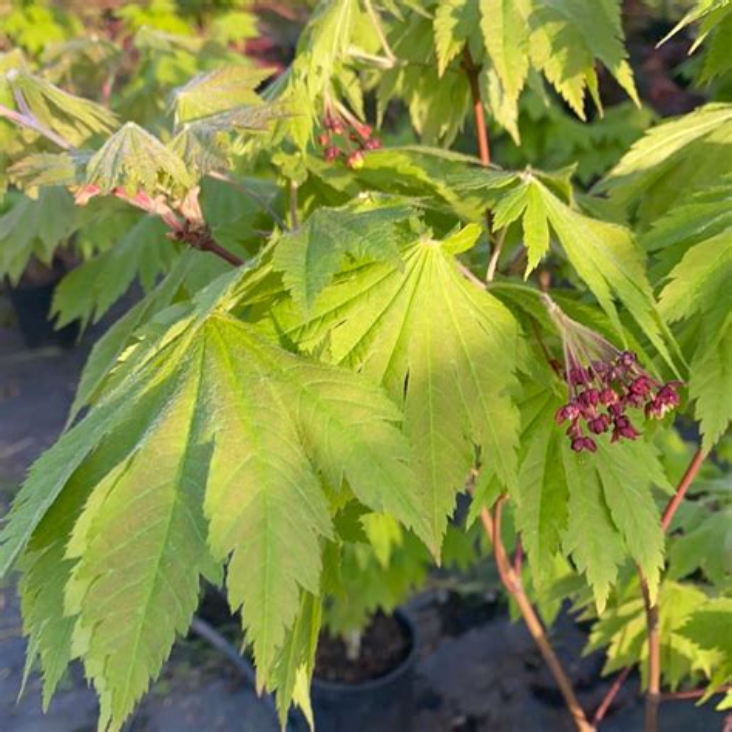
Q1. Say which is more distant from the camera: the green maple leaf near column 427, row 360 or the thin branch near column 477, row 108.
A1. thin branch

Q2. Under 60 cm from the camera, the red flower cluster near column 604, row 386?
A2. Yes

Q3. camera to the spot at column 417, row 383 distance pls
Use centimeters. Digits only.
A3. 40.4

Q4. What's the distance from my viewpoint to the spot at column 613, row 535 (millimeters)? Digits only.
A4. 417

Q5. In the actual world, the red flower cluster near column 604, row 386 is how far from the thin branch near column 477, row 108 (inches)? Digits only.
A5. 7.5

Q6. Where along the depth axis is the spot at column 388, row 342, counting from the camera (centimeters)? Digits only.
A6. 41.0

